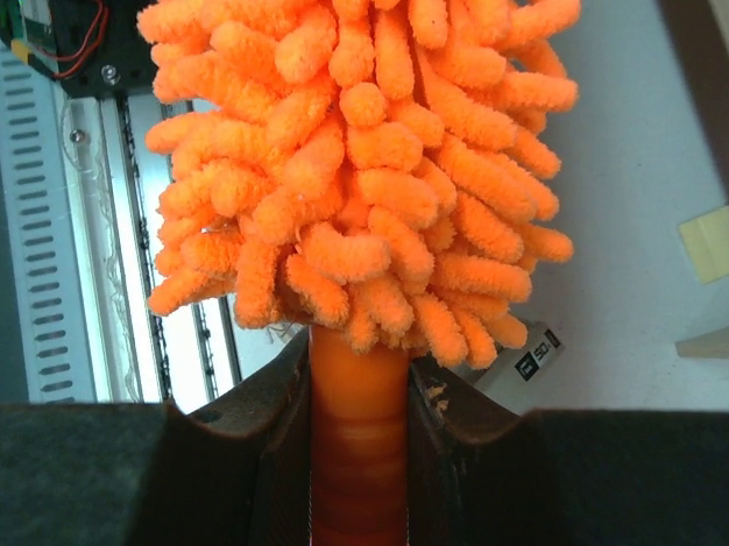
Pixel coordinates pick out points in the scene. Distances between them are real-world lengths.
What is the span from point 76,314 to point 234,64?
290 millimetres

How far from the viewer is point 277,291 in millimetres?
93

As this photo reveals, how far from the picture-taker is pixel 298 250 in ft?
0.299

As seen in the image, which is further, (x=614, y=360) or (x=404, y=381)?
(x=614, y=360)

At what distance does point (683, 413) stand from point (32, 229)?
0.377 m

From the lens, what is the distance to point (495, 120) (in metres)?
0.088

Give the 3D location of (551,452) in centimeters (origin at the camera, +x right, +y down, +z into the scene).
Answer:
(1.5, 1.4, 3.5)

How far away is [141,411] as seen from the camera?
34 mm

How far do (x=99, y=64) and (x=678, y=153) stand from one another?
17.84 inches

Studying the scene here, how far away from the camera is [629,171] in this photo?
37.1 cm

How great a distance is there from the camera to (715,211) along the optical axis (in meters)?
0.368

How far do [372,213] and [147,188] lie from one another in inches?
11.47

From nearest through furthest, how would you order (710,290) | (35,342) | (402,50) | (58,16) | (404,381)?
1. (402,50)
2. (404,381)
3. (35,342)
4. (58,16)
5. (710,290)

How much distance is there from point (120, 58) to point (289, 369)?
324mm

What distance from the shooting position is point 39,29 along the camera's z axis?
0.319 metres

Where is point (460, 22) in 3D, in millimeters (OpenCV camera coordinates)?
(18, -46, 85)

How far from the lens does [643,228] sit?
364 millimetres

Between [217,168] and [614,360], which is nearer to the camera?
[217,168]

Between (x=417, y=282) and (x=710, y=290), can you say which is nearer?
(x=417, y=282)

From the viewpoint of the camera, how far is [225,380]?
315 millimetres

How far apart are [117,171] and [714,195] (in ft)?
1.530

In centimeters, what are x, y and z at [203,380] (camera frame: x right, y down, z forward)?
(-11.0, 7.3, 31.2)

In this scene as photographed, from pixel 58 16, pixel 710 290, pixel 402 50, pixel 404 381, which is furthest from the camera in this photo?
pixel 710 290
